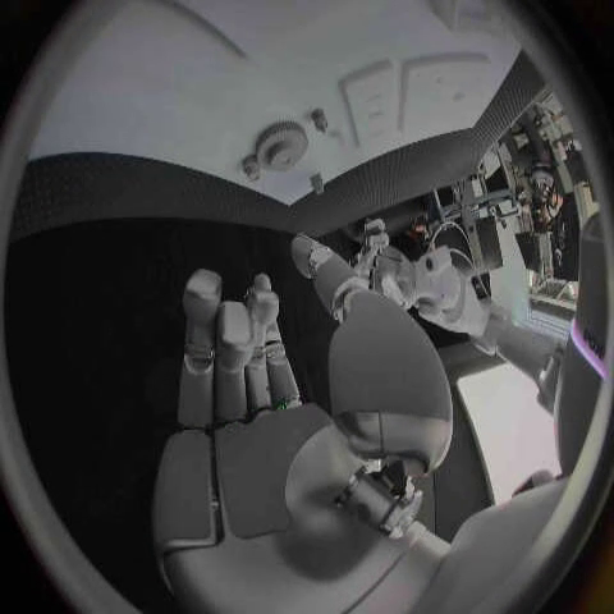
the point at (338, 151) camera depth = 21.1 cm
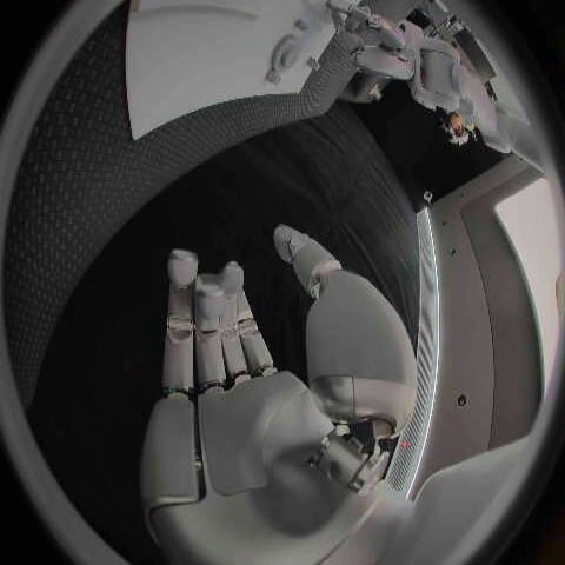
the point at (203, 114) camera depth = 16.6 cm
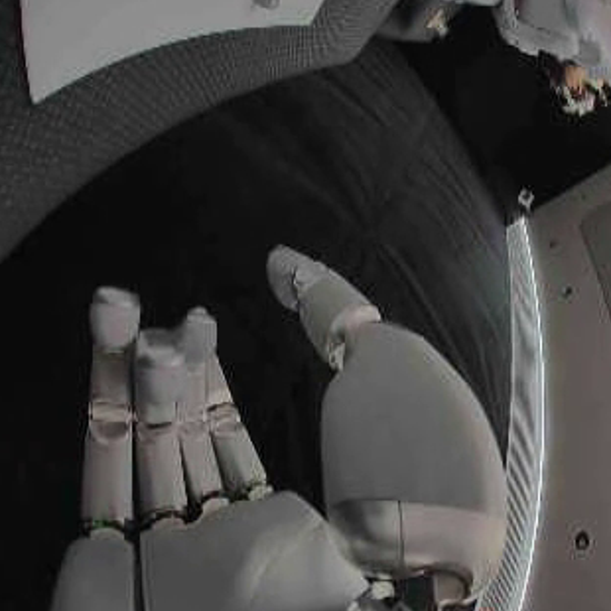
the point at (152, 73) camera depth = 18.8 cm
